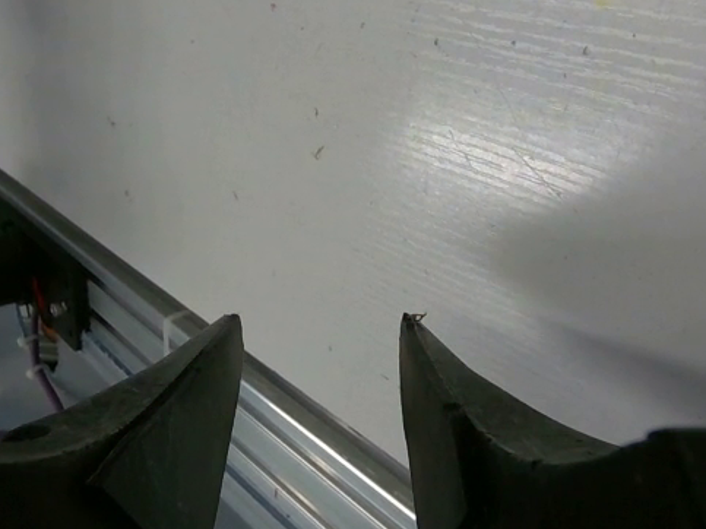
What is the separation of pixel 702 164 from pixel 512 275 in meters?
0.06

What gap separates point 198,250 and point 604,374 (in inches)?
7.77

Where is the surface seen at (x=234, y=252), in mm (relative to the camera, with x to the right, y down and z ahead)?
(-55, -6, 265)

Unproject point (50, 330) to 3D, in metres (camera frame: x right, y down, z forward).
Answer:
(-0.241, 0.053, 0.449)

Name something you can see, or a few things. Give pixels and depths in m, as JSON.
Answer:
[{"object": "table", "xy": [472, 132], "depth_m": 0.168}]

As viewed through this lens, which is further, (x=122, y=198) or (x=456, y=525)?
(x=122, y=198)

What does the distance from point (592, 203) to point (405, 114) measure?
6.4cm

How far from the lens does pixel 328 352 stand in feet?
0.78

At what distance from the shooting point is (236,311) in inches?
10.87

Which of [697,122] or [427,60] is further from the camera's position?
[427,60]

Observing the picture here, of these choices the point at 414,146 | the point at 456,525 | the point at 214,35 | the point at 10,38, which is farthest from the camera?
the point at 10,38

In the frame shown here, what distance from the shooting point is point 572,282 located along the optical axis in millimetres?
159

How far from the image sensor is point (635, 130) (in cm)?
13.9

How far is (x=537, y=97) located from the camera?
15.3cm

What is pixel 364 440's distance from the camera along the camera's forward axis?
0.777ft

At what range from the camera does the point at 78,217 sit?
14.87 inches

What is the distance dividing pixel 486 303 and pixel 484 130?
53mm

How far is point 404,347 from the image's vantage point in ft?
0.44
